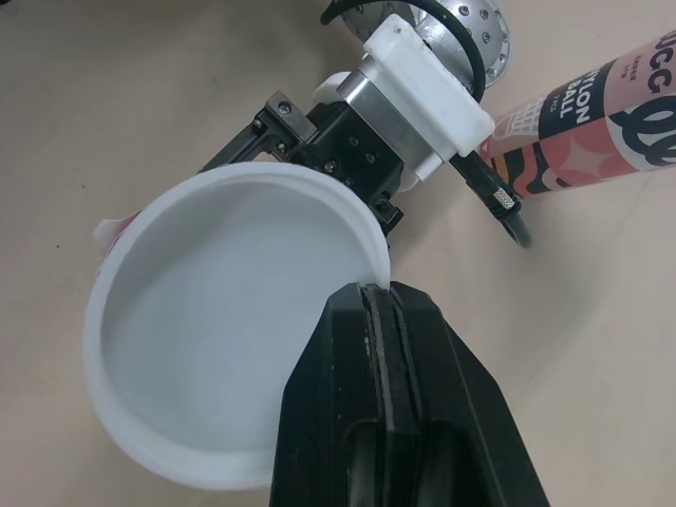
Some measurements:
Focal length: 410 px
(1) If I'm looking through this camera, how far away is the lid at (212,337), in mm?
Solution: 104 millimeters.
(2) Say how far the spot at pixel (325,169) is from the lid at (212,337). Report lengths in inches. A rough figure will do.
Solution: 3 inches.
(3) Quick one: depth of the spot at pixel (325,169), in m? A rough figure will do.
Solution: 0.16 meters.
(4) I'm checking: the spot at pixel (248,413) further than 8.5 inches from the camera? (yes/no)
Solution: No.
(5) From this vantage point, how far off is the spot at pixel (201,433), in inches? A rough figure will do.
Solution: 4 inches.
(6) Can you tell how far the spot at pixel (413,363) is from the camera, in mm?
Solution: 65 millimeters.
